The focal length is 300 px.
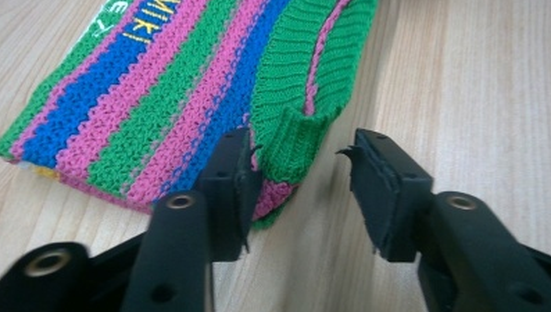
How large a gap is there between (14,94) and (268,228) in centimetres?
16.2

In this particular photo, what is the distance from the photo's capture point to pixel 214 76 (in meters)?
0.132

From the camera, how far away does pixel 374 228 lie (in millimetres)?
84

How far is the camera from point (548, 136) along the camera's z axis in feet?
0.365

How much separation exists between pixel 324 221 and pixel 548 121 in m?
0.096

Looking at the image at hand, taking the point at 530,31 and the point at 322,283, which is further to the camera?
the point at 530,31

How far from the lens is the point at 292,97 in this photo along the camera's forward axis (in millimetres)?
125

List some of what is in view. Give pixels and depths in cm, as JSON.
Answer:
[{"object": "green ribbed cuff", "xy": [285, 140], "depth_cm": 10.7}]

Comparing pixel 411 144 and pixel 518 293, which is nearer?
pixel 518 293

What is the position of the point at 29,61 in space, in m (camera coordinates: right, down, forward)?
(-0.143, -0.055, 0.177)

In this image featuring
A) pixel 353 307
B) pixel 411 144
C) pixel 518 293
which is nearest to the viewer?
pixel 518 293

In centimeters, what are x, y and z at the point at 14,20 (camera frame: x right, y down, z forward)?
(-17.0, -8.8, 19.8)

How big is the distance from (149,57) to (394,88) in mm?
110

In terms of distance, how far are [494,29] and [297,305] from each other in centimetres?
14.8

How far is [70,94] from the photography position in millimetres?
127

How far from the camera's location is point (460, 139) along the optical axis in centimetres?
11.6

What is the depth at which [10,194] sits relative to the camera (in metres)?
0.135

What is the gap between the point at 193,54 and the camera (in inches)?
5.39
